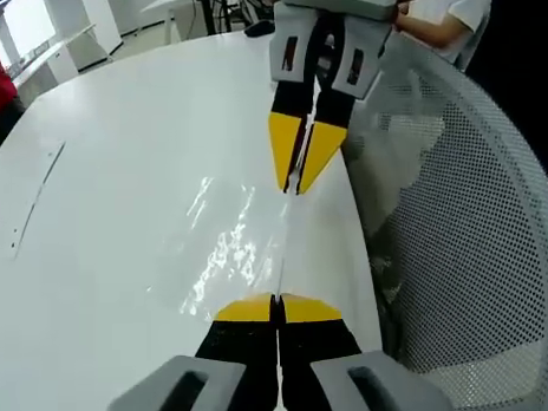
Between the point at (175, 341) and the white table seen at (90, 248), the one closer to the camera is the point at (175, 341).
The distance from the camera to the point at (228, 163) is 33.4 cm.
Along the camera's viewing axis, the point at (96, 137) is 40.8 cm out.
